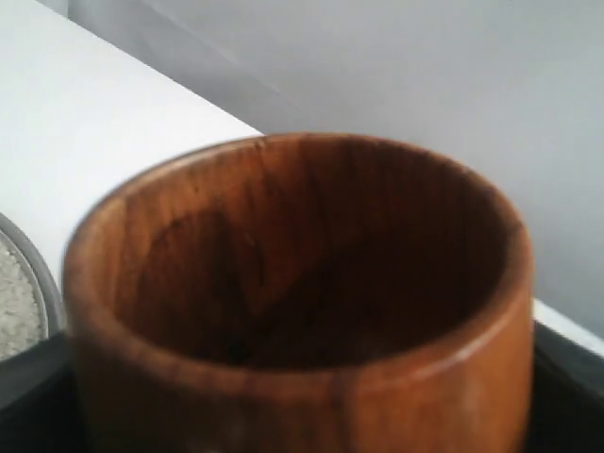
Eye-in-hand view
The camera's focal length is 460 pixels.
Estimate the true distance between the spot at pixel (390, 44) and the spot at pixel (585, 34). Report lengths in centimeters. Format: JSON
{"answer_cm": 16.7}
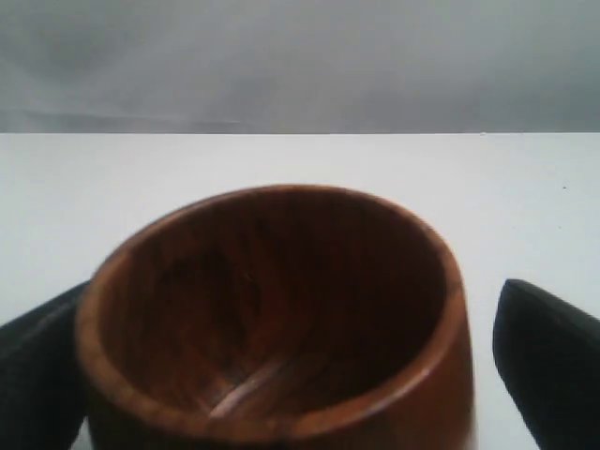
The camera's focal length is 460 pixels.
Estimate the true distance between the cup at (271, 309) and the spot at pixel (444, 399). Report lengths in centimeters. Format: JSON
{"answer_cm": 6.1}
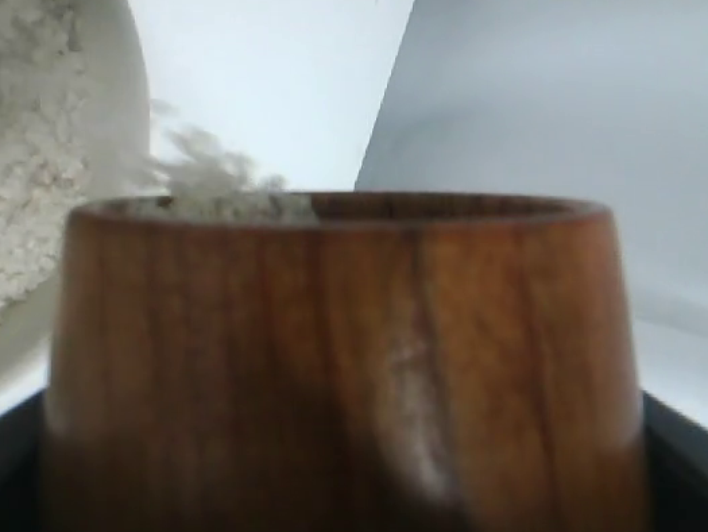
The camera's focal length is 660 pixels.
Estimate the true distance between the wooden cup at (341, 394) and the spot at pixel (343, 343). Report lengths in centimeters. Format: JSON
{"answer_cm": 0.5}
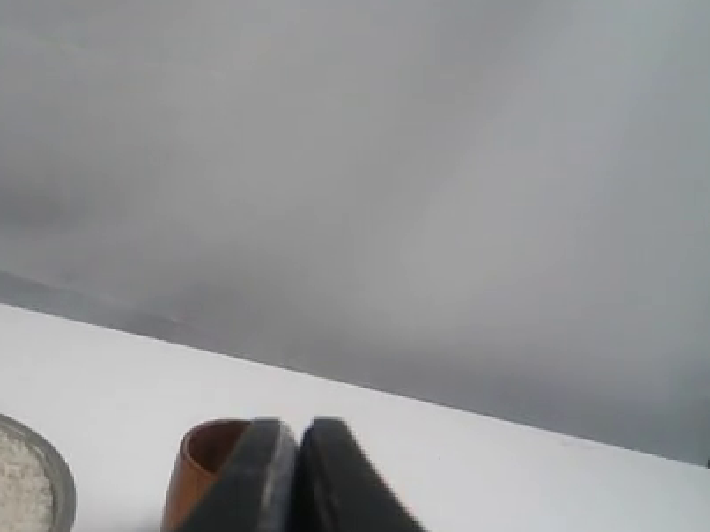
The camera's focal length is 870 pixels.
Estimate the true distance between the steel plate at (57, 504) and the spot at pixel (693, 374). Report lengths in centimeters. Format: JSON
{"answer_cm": 58.2}
